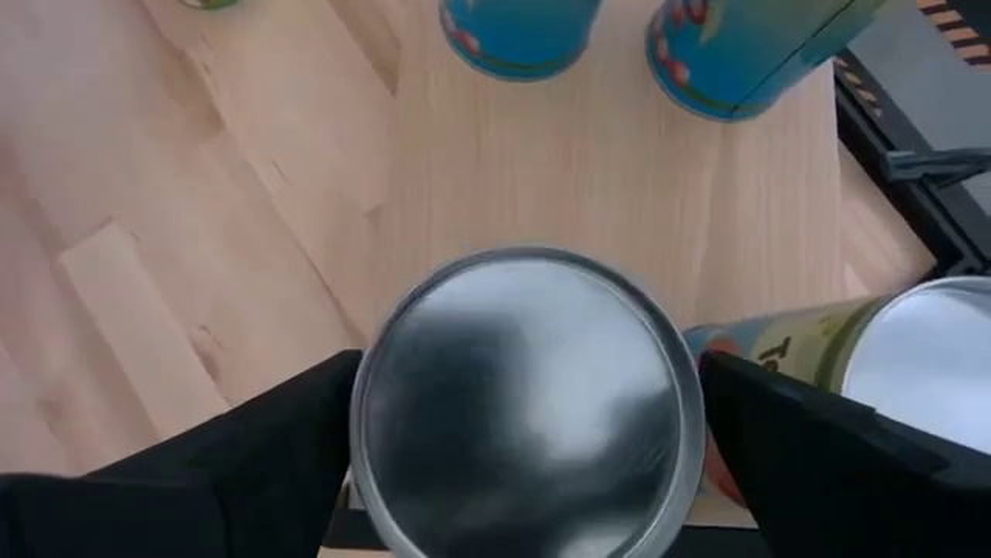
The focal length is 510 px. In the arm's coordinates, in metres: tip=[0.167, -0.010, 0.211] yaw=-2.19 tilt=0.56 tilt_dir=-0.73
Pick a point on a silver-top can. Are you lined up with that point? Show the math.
Silver-top can: pixel (525, 406)
Spot straight below the gripper: (542, 369)
Error right in the picture ≈ -0.006 m
Error up in the picture ≈ -0.008 m
Picture right, in the arm's axes = (cos(yaw), sin(yaw)) = (cos(-2.19), sin(-2.19)) = (-0.580, -0.814)
Picture up, in the arm's axes = (-sin(yaw), cos(yaw)) = (0.814, -0.580)
Move = error right * picture right + error up * picture up = -0.006 * (-0.580, -0.814) + (-0.008) * (0.814, -0.580) = (-0.003, 0.010) m
Target = tip + move = (0.167, -0.010) + (-0.003, 0.010) = (0.164, 0.000) m
Length of the move = sqrt((-0.003)^2 + 0.010^2) = 0.010 m
Lined up (within 0.02 m)? 0.010 < 0.02, so yes
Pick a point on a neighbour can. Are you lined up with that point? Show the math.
Neighbour can: pixel (906, 365)
Spot straight below the gripper: (542, 369)
Error right in the picture ≈ 0.075 m
Error up in the picture ≈ 0.000 m
Picture right, in the arm's axes = (cos(yaw), sin(yaw)) = (cos(-2.19), sin(-2.19)) = (-0.580, -0.814)
Picture up, in the arm's axes = (-sin(yaw), cos(yaw)) = (0.814, -0.580)
Move = error right * picture right + error up * picture up = 0.075 * (-0.580, -0.814) + 0.000 * (0.814, -0.580) = (-0.043, -0.061) m
Target = tip + move = (0.167, -0.010) + (-0.043, -0.061) = (0.124, -0.071) m
Length of the move = sqrt((-0.043)^2 + (-0.061)^2) = 0.075 m
Lined up (within 0.02 m)? 0.075 >= 0.02, so no
